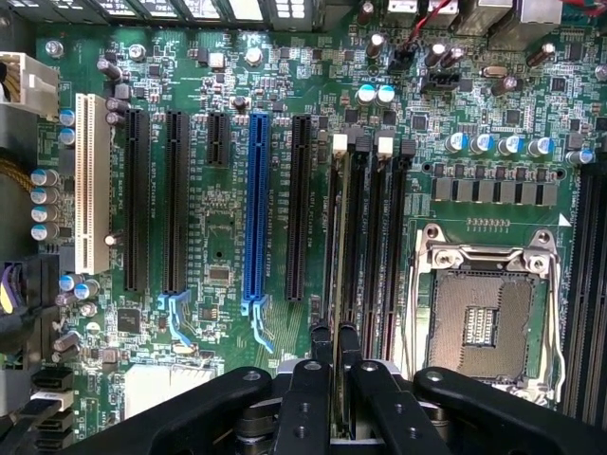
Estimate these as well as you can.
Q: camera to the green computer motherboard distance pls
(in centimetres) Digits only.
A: 18.1
